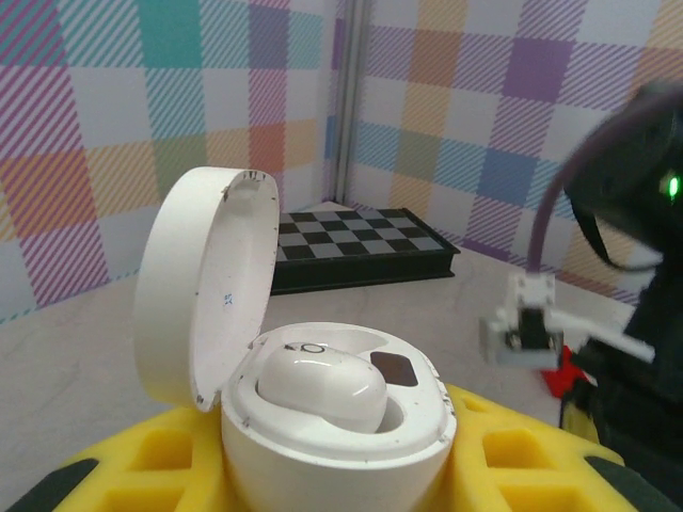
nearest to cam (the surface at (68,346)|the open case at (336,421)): the open case at (336,421)
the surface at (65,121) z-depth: 46 centimeters
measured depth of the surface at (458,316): 54 centimeters
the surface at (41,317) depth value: 46 centimeters
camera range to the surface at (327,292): 56 centimeters
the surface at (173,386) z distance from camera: 6 centimeters
